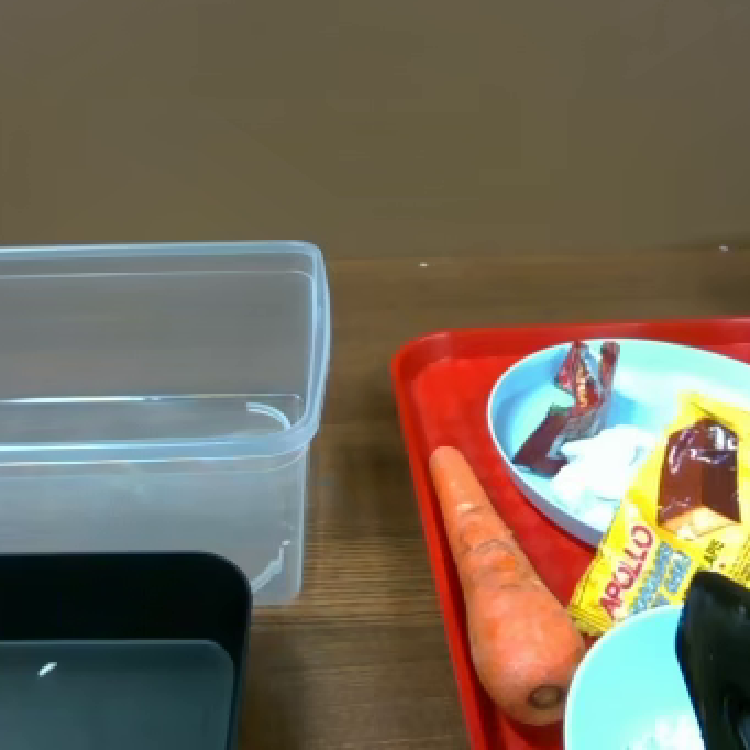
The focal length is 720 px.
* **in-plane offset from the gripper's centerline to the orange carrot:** right by 6.4 centimeters, down by 12.0 centimeters
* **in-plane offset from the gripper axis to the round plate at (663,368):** right by 19.8 centimeters, down by 12.5 centimeters
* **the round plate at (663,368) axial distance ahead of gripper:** 31.7 centimeters
